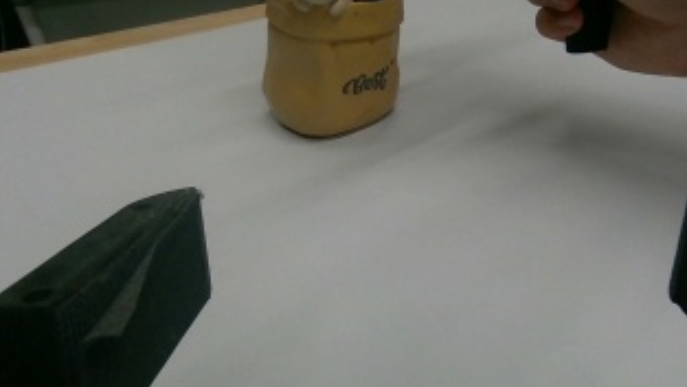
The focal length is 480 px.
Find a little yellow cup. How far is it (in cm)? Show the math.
Position in the image: (332, 69)
Edges: (269, 34), (399, 38)
Apparent span = √((399 - 269)² + (38 - 34)²) = 130 px
True span ≈ 7.2 cm
Distance = focal length · true span / apparent span = 480 · 7.2 / 130 = 26.6 cm
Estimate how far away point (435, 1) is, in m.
0.522
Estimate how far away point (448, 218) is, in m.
0.232
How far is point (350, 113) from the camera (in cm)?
27.5
